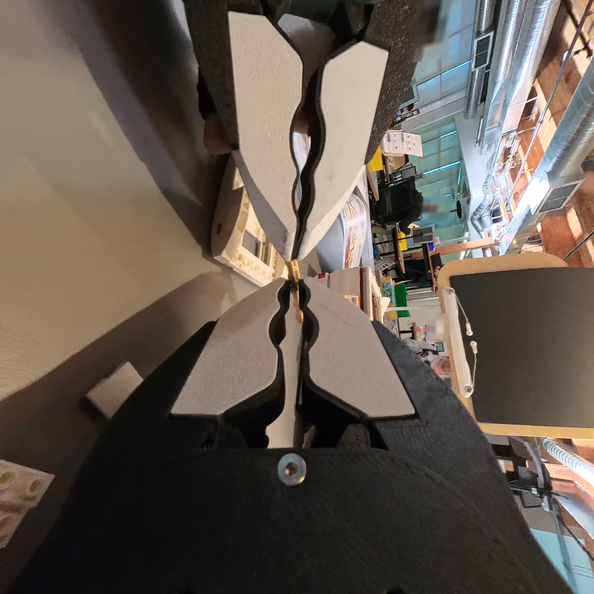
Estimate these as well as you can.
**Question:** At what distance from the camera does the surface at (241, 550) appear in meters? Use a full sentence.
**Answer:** The z-distance from the camera to the surface at (241, 550) is 0.040 metres.

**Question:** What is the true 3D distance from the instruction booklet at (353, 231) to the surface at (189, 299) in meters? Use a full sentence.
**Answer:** Measured in 3D, the distance from the instruction booklet at (353, 231) to the surface at (189, 299) is 0.247 metres.

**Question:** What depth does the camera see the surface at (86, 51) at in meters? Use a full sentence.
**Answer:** Along the camera's viewing axis, the surface at (86, 51) is 0.107 metres out.

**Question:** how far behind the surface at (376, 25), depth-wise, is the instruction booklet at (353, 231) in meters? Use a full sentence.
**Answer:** Measured from the camera, the instruction booklet at (353, 231) sits behind the surface at (376, 25) by 0.231 metres.

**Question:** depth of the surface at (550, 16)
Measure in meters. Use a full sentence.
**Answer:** As far as I can tell, the surface at (550, 16) is 3.287 metres from the camera.

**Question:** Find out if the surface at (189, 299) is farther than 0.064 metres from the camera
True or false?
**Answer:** True

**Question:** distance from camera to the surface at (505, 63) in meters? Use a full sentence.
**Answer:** The surface at (505, 63) appears at a camera distance of 4.258 metres.

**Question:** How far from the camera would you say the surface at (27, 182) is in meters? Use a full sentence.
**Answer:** The z-distance from the camera to the surface at (27, 182) is 0.085 metres.

